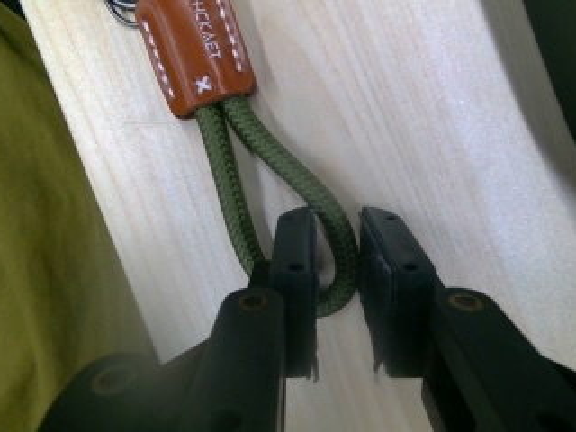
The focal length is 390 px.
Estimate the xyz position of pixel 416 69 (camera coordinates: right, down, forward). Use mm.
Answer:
(34, -39, 102)

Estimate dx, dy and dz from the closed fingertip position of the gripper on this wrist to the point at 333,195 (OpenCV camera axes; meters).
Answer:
(-0.001, -0.012, -0.004)

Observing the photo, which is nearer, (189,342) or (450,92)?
(450,92)

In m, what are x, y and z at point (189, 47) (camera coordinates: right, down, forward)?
(-0.026, -0.045, 0.104)

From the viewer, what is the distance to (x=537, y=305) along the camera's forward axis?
10.4 cm

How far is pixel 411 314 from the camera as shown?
0.072 metres

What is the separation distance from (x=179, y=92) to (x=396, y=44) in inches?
2.37

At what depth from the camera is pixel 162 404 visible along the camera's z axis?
54 mm

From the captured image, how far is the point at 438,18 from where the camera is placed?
0.100 metres

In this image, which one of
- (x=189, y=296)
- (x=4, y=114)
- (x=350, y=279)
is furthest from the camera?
(x=4, y=114)

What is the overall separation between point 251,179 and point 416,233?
5.0cm

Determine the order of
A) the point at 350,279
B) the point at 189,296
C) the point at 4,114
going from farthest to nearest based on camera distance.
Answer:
the point at 4,114 → the point at 189,296 → the point at 350,279

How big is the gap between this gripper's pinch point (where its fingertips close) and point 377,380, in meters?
0.048

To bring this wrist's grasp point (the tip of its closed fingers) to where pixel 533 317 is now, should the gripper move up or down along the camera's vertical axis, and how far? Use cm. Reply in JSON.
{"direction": "down", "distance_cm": 2.2}

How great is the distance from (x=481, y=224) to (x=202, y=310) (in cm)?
8.5

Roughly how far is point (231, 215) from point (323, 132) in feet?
0.117

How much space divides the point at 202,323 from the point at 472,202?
87 millimetres

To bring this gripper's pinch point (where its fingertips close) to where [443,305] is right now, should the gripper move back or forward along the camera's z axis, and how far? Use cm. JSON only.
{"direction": "back", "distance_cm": 4.4}

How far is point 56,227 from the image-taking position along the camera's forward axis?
6.97 inches

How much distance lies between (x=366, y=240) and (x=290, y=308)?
0.024 m

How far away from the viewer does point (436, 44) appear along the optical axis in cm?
10.1

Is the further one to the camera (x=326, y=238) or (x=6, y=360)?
(x=6, y=360)

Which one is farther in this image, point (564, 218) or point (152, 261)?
point (152, 261)

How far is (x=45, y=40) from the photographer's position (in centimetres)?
12.1

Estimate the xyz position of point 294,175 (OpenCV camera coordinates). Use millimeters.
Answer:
(2, -11, 107)

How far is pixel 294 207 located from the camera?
106 mm

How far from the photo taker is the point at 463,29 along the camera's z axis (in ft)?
0.324
